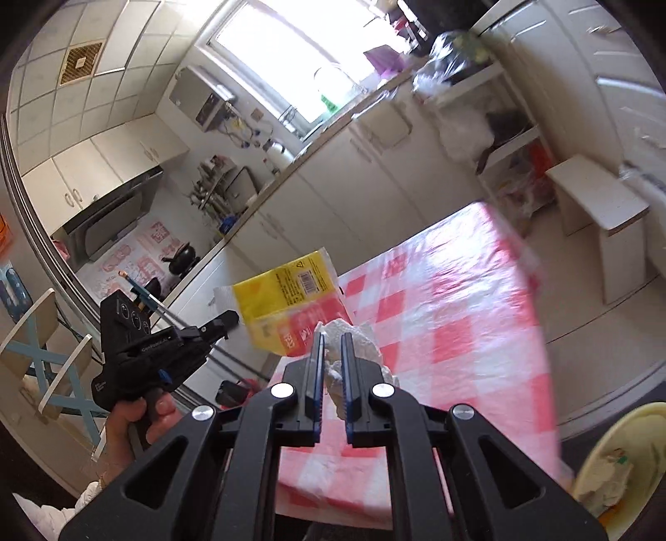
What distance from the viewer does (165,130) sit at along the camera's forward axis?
168.0 cm

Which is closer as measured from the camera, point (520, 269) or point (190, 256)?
point (520, 269)

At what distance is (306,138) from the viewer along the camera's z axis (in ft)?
5.423

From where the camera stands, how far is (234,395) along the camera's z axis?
0.938 metres

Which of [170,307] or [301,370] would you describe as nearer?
[301,370]

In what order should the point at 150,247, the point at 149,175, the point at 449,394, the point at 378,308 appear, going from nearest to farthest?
the point at 449,394 → the point at 378,308 → the point at 149,175 → the point at 150,247

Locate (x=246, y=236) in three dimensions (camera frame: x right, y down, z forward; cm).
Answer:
(-57.2, -28.1, 160.6)

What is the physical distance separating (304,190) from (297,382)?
4.411ft

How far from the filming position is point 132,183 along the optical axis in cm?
126.7

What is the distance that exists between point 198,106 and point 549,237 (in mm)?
2271

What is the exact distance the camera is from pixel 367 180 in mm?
1196

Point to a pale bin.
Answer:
(624,465)

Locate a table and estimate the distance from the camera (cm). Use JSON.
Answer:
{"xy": [465, 333], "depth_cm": 27.2}

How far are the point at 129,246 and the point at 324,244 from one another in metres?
1.562

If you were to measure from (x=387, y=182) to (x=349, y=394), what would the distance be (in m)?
1.240

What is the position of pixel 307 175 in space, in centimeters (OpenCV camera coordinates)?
(-13.2, -53.7, 125.7)

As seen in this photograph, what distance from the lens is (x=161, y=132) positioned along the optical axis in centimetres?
164.3

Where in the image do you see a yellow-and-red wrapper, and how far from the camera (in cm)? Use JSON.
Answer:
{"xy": [291, 303], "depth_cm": 26.0}

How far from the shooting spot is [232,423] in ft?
0.215

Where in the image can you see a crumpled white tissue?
(357, 345)

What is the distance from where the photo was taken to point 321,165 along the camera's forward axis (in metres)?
1.204
